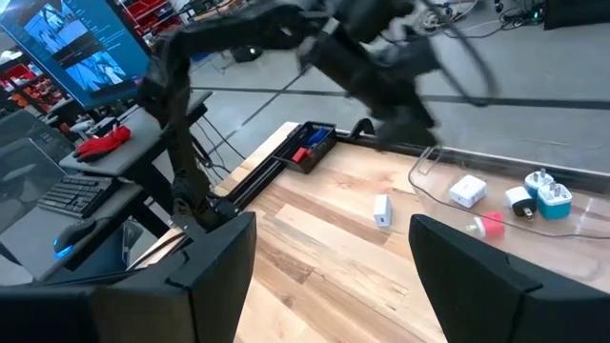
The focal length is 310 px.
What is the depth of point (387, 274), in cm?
50.6
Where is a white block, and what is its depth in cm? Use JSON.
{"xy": [468, 191], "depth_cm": 52.3}
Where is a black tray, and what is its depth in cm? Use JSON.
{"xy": [310, 144], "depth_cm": 82.4}
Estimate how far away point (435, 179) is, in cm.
61.1
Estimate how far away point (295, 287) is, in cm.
56.0
